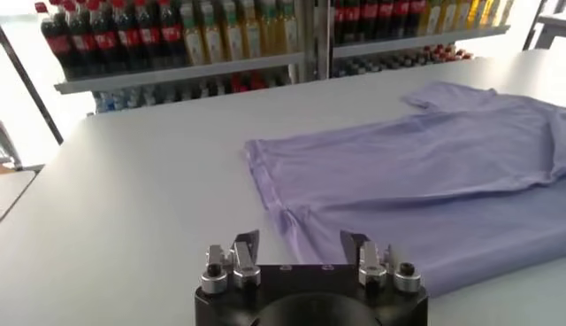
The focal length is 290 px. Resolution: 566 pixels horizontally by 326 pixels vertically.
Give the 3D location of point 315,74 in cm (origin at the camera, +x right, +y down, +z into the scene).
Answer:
(12.5, -36.1, 113.5)

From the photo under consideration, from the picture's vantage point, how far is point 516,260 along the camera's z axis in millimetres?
276

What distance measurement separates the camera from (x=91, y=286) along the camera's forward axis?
0.280 m

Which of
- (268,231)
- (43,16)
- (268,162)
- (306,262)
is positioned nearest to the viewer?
(306,262)

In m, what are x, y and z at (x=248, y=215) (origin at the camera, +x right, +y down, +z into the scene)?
(-0.041, 0.057, 0.348)

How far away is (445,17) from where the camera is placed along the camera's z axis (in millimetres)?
1225

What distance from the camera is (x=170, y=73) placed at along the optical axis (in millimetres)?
1052

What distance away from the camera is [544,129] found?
46.0 cm

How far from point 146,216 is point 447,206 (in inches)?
14.14

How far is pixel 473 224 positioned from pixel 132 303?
1.167ft

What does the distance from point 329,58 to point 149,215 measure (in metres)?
0.921

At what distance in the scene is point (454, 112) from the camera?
51.5 centimetres

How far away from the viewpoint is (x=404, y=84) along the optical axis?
2.123ft

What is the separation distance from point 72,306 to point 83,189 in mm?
191

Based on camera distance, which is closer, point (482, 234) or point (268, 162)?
point (482, 234)

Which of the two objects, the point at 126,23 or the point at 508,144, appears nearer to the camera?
the point at 508,144

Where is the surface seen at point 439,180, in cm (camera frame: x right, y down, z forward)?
(20.0, 1.6, 37.2)

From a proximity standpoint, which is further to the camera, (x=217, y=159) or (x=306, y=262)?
(x=217, y=159)

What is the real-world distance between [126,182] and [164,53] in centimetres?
79.4

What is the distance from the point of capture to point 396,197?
34.8 cm

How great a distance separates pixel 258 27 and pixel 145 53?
1.368 ft

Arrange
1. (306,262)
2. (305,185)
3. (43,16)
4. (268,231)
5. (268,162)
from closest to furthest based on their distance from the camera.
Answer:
1. (306,262)
2. (268,231)
3. (305,185)
4. (268,162)
5. (43,16)

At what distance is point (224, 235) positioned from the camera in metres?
0.326
